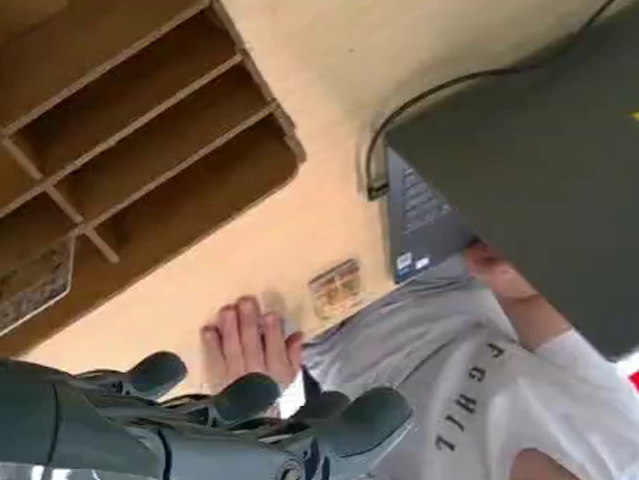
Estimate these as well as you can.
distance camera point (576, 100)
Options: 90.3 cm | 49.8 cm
49.8 cm
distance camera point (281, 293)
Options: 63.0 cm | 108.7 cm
63.0 cm
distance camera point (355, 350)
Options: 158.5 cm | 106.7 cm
106.7 cm
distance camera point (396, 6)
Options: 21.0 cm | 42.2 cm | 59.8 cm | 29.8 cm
42.2 cm
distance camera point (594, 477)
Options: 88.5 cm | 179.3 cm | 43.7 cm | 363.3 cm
88.5 cm
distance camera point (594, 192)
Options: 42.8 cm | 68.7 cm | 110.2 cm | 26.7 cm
42.8 cm
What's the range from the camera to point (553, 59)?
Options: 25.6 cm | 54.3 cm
54.3 cm
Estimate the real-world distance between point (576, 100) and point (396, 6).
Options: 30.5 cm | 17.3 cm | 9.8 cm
17.3 cm
